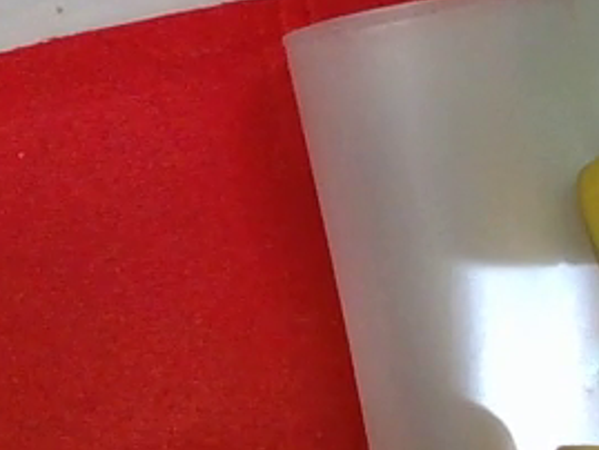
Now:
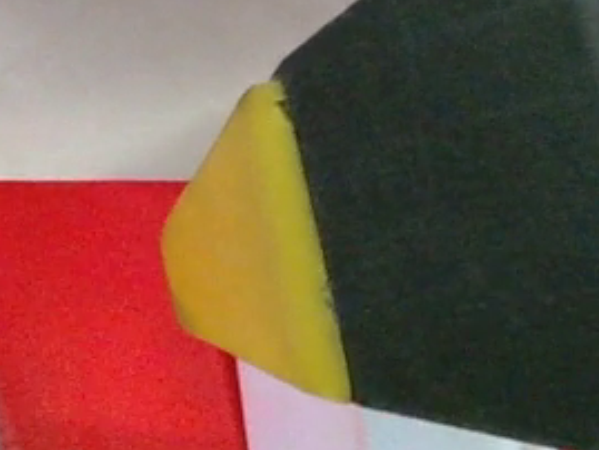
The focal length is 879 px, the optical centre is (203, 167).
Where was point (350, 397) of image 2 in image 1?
moved
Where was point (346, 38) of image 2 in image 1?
moved
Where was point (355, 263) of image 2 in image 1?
moved
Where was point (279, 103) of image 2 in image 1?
moved
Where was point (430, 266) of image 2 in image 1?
moved
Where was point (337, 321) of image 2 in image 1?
moved
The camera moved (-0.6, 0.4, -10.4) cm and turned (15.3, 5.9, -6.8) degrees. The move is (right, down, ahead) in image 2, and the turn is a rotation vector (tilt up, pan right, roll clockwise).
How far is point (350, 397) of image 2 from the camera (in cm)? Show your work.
Match in image 1: it moved, so can't triangulate
Depth by eye ≈ 9.2 cm
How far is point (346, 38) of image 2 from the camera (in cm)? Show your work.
Match in image 1: it moved, so can't triangulate
Depth by eye ≈ 9.2 cm
